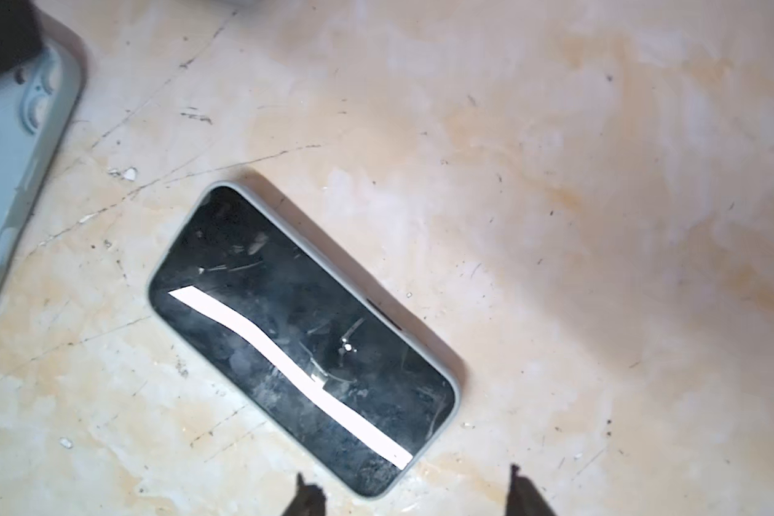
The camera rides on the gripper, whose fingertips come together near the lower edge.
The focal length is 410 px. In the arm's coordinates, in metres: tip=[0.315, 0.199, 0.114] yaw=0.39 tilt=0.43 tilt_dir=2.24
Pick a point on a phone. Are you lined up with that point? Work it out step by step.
Phone: pixel (248, 293)
Where the gripper would land: (435, 386)
Gap right in the image ≈ -0.089 m
Gap up in the image ≈ 0.040 m
Image right, in the arm's axes = (cos(yaw), sin(yaw)) = (cos(0.39), sin(0.39)) = (0.925, 0.380)
Image up, in the arm's axes = (-sin(yaw), cos(yaw)) = (-0.380, 0.925)
Move = gap right × image right + gap up × image up = -0.089 × (0.925, 0.380) + 0.040 × (-0.380, 0.925) = (-0.098, 0.003) m
Target = tip + move = (0.315, 0.199) + (-0.098, 0.003) = (0.217, 0.202) m
Length of the move = √((-0.098)² + 0.003²) = 0.098 m
Lined up (within 0.02 m)? 0.098 ≥ 0.02, so no
